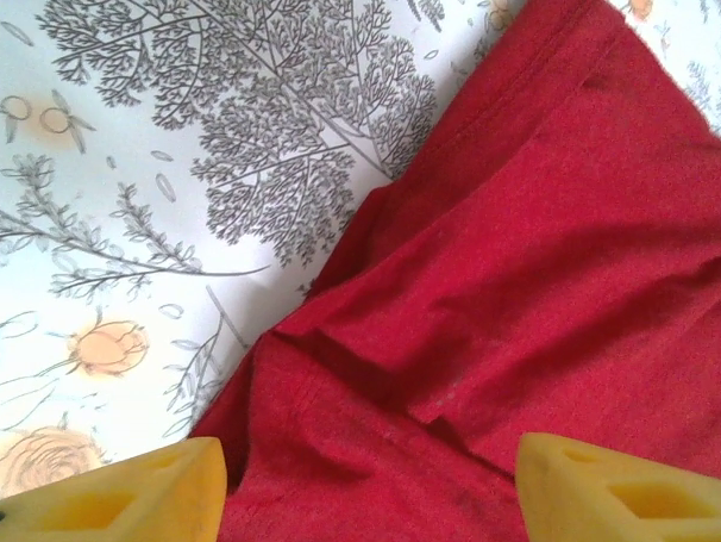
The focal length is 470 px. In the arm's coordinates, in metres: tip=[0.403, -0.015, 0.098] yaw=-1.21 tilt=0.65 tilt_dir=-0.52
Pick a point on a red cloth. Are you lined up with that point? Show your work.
Red cloth: at (539, 282)
Going straight down, the gripper lands at: (259, 377)
Gap right in the picture ≈ 0.130 m
Gap up in the picture ≈ 0.027 m
Picture right, in the arm's axes = (cos(yaw), sin(yaw)) = (cos(-1.21), sin(-1.21)) = (0.353, -0.936)
Picture up, in the arm's axes = (-sin(yaw), cos(yaw)) = (0.936, 0.353)
Move = gap right × picture right + gap up × picture up = 0.130 × (0.353, -0.936) + 0.027 × (0.936, 0.353) = (0.071, -0.112) m
New position = tip + move = (0.403, -0.015) + (0.071, -0.112) = (0.474, -0.127) m
Distance to move = √(0.071² + (-0.112)²) = 0.133 m
Lined up (within 0.02 m)? 0.133 ≥ 0.02, so no
